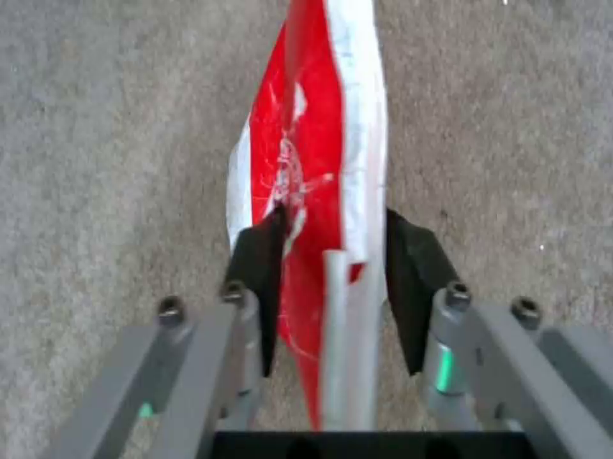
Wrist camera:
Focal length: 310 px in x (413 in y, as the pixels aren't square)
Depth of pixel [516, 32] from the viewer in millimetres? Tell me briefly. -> About 176 mm.
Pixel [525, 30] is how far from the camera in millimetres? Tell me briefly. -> Roughly 176 mm from the viewpoint.
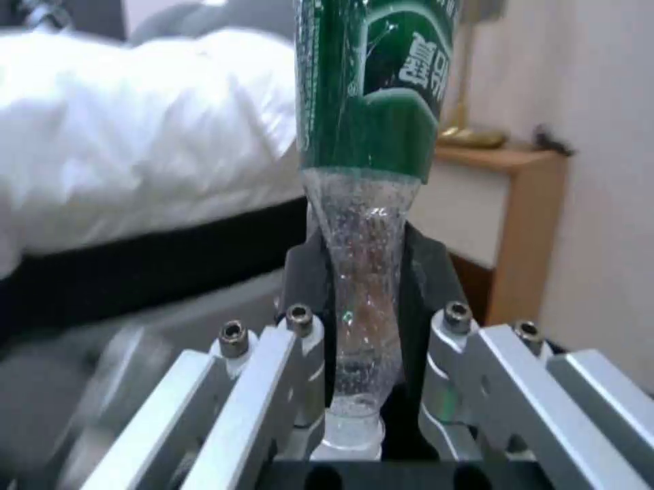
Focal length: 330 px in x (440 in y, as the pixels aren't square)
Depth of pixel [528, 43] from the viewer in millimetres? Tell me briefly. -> About 864 mm.
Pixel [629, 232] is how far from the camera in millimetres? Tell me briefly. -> Roughly 757 mm from the viewpoint.
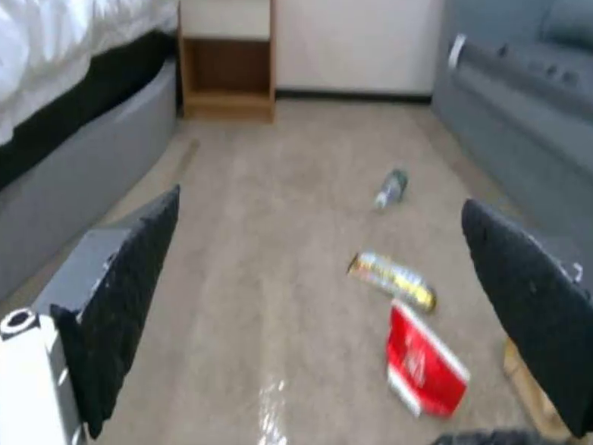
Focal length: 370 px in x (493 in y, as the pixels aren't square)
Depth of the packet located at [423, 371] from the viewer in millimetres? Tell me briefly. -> About 619 mm.
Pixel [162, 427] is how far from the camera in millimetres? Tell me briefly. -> Roughly 583 mm from the viewpoint.
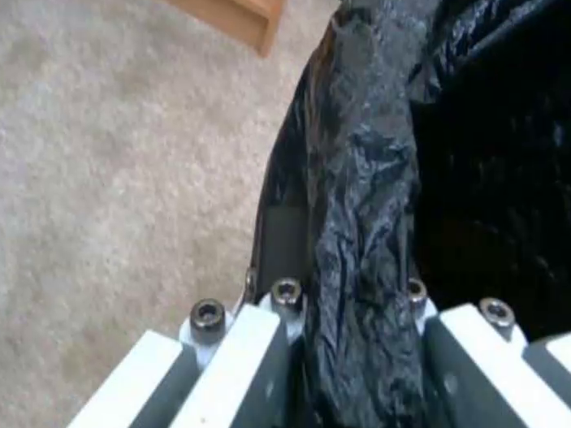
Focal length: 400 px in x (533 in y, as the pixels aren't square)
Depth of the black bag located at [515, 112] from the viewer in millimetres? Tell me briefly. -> About 183 mm.
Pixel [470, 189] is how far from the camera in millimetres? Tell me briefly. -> Roughly 206 mm from the viewpoint.
